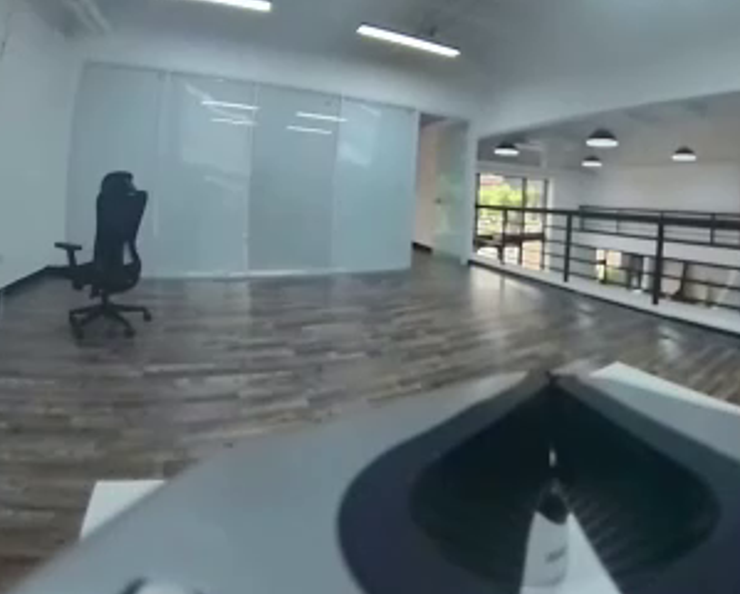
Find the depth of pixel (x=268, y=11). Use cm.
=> about 385.0 centimetres
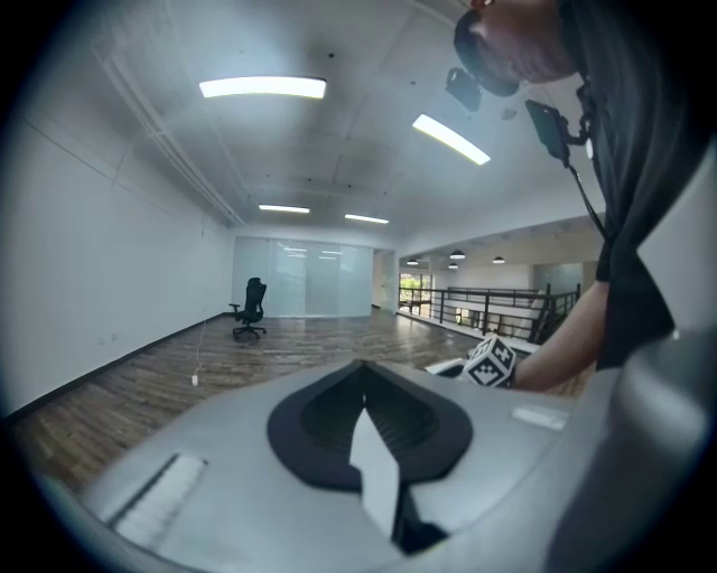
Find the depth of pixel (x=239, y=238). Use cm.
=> about 398.6 centimetres
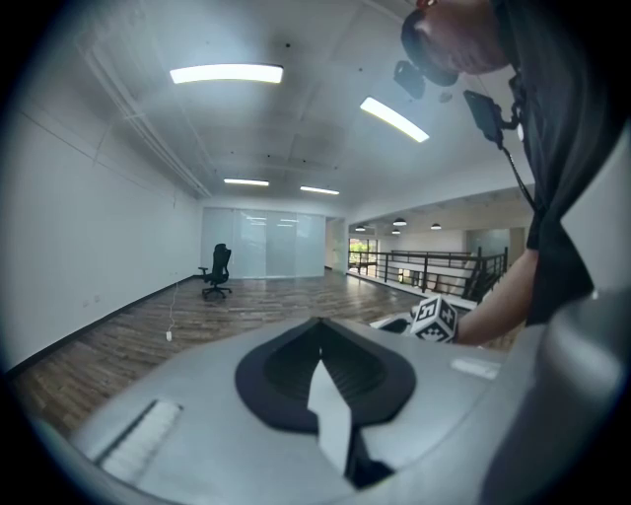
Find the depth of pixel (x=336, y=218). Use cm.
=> about 550.4 centimetres
